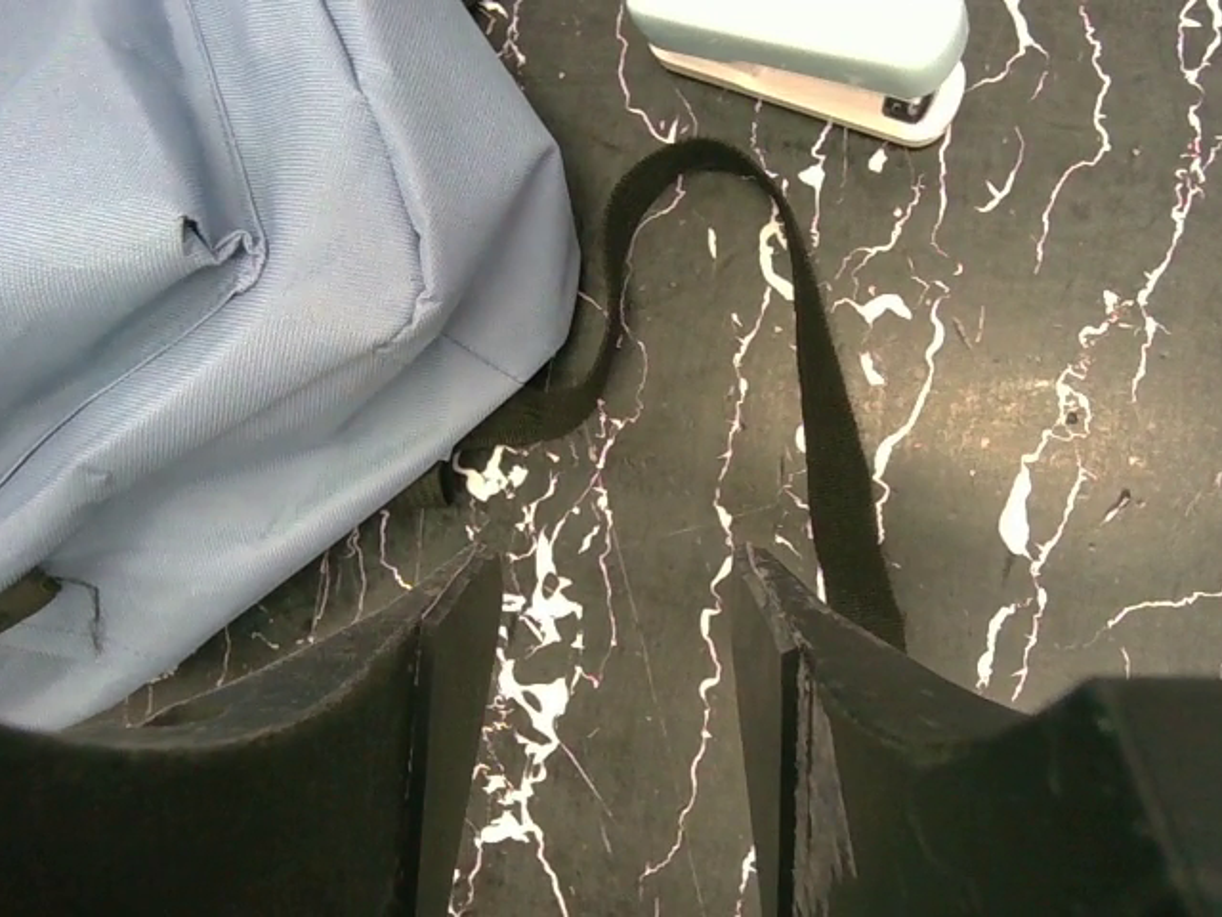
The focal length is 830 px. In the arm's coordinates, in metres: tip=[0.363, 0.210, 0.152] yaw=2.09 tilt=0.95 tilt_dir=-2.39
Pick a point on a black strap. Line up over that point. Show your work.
Black strap: pixel (543, 411)
Spot straight below the gripper: (750, 535)
Gap right in the image ~ -0.075 m
Gap up in the image ~ 0.044 m
Image right, in the arm's axes = (cos(yaw), sin(yaw)) = (cos(2.09), sin(2.09)) = (-0.496, 0.868)
Image up, in the arm's axes = (-sin(yaw), cos(yaw)) = (-0.868, -0.496)
Move = gap right * image right + gap up * image up = -0.075 * (-0.496, 0.868) + 0.044 * (-0.868, -0.496) = (-0.001, -0.087) m
New position = tip + move = (0.363, 0.210) + (-0.001, -0.087) = (0.362, 0.123) m
Distance to move = sqrt((-0.001)**2 + (-0.087)**2) = 0.087 m
Already lined up (within 0.02 m)? 0.087 >= 0.02, so no
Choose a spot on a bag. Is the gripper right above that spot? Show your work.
Bag: pixel (210, 266)
Spot straight below the gripper: (750, 535)
Gap right in the image ~ -0.110 m
Gap up in the image ~ 0.068 m
Image right, in the arm's axes = (cos(yaw), sin(yaw)) = (cos(2.09), sin(2.09)) = (-0.496, 0.868)
Image up, in the arm's axes = (-sin(yaw), cos(yaw)) = (-0.868, -0.496)
Move = gap right * image right + gap up * image up = -0.110 * (-0.496, 0.868) + 0.068 * (-0.868, -0.496) = (-0.004, -0.129) m
New position = tip + move = (0.363, 0.210) + (-0.004, -0.129) = (0.359, 0.081) m
Distance to move = sqrt((-0.004)**2 + (-0.129)**2) = 0.129 m
Lined up (within 0.02 m)? 0.129 >= 0.02, so no
